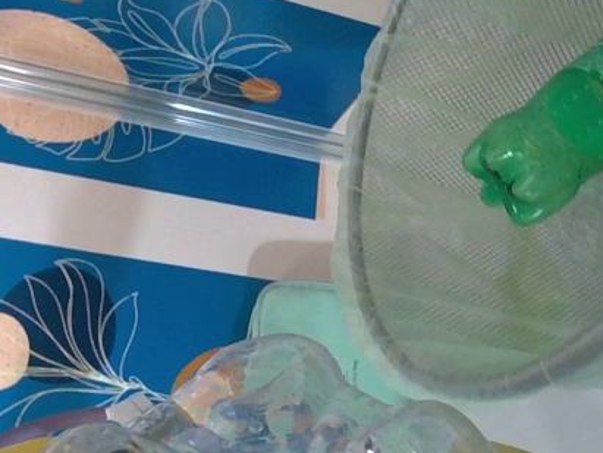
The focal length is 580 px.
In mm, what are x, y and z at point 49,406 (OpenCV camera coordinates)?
(-330, 236, 716)

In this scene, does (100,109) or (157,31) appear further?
(100,109)

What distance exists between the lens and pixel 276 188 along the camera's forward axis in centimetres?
91.5

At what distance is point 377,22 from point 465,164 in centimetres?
40.1

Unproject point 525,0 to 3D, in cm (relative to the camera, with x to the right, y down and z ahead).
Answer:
(12.8, -12.9, 34.9)

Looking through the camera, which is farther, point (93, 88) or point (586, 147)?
point (93, 88)

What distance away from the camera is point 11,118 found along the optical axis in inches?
31.67

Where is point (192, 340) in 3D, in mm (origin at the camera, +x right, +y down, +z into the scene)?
(-155, 163, 802)

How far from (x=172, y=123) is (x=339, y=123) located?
10.15 inches

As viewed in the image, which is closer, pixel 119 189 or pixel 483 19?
pixel 483 19

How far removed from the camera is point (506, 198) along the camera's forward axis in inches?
13.21

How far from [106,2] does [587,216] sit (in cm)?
57.2

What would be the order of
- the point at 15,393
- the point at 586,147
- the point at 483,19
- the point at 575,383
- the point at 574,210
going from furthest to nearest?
the point at 15,393
the point at 574,210
the point at 483,19
the point at 586,147
the point at 575,383

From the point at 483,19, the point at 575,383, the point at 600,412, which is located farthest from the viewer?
the point at 600,412

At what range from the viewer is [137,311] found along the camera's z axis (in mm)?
789

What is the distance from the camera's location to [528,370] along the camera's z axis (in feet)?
0.602

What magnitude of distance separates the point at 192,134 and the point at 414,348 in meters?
0.690

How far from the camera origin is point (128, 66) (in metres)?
0.801

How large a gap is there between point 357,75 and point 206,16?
21.6 centimetres

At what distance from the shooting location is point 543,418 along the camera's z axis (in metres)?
0.558

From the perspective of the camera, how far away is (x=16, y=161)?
31.18 inches

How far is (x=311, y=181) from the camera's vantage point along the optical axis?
940mm

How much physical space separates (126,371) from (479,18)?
62.0 cm
